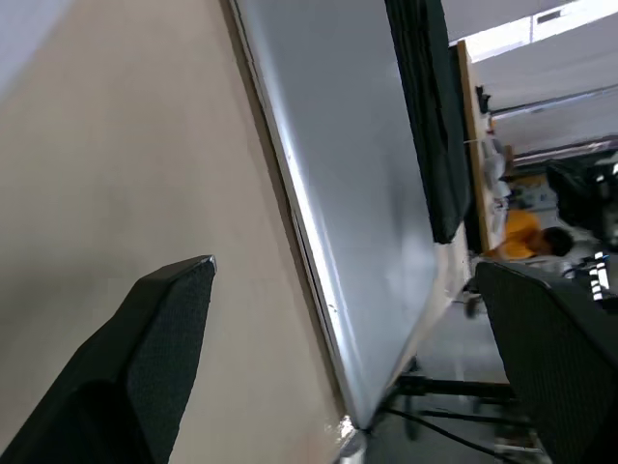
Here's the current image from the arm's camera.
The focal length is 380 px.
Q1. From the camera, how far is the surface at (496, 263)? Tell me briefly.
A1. The surface at (496, 263) lies at roughly 9.8 centimeters from the camera.

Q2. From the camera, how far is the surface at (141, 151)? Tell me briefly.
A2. The surface at (141, 151) lies at roughly 12.0 centimeters from the camera.

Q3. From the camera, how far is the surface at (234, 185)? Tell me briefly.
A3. The surface at (234, 185) lies at roughly 15.8 centimeters from the camera.

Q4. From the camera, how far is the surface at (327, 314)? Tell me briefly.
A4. The surface at (327, 314) lies at roughly 19.8 centimeters from the camera.

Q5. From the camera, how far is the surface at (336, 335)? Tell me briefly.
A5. The surface at (336, 335) lies at roughly 20.1 centimeters from the camera.

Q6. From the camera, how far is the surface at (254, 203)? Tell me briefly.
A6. The surface at (254, 203) lies at roughly 16.8 centimeters from the camera.

